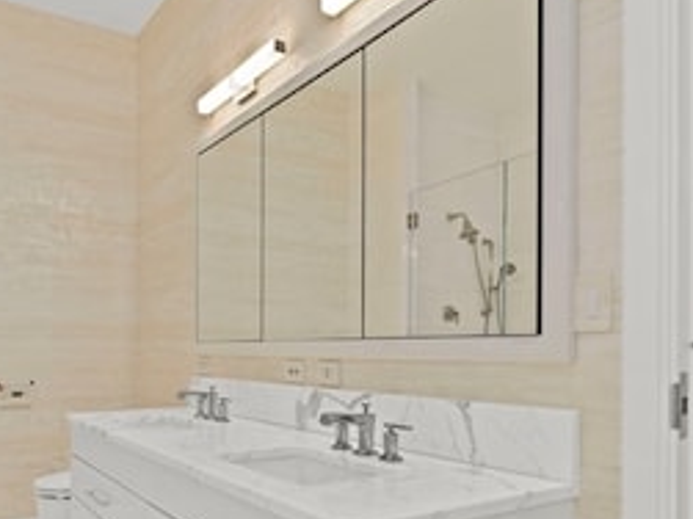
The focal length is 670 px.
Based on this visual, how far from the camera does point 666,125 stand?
1.24 m

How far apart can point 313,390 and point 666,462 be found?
110 cm

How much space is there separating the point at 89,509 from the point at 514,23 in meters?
1.85

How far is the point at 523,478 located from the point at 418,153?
0.89 metres

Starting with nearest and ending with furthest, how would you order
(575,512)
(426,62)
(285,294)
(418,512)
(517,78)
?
1. (418,512)
2. (575,512)
3. (517,78)
4. (426,62)
5. (285,294)

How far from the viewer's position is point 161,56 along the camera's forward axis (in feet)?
11.3

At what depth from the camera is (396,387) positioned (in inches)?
69.6

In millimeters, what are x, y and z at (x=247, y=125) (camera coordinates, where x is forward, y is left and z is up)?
(2603, 395, 478)

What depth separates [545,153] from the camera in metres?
1.45

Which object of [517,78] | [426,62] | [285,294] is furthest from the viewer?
[285,294]

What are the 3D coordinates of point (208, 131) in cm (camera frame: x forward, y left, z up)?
(292, 61, 52)

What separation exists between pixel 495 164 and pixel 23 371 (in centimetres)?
256

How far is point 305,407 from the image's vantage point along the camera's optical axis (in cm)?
204

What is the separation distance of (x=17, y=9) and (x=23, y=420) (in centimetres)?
202

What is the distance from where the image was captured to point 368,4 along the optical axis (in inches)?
81.1

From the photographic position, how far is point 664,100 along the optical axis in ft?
4.10

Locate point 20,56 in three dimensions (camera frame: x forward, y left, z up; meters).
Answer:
(3.34, 1.63, 0.97)

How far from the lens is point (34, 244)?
324 centimetres

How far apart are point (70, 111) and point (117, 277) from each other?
34.0 inches

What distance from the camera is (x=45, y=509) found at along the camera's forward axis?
8.66 feet

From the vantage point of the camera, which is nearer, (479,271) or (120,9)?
(479,271)

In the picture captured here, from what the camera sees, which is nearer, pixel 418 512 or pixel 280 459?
pixel 418 512

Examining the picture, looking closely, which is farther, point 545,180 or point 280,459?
point 280,459
